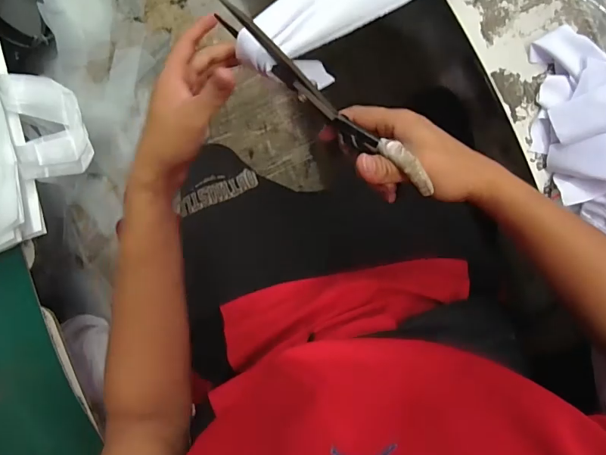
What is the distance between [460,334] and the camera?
0.479 metres

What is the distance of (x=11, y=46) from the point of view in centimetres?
110.3

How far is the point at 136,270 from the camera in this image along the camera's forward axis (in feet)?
1.255

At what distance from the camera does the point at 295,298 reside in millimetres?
509

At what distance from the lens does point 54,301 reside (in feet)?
4.356

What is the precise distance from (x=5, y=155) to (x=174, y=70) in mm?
272

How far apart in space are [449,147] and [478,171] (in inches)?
1.24

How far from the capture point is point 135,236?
38.2cm

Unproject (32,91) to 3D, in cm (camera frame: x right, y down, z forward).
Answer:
(-36.4, -18.0, 53.8)

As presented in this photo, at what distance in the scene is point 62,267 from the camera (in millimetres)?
1315

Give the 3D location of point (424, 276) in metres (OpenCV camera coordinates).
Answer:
(0.135, 0.055, 0.504)

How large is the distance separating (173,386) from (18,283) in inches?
12.02

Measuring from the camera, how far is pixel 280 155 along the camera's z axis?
123.5cm

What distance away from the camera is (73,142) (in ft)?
1.880

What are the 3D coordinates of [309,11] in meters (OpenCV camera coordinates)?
(0.009, -0.185, 0.374)
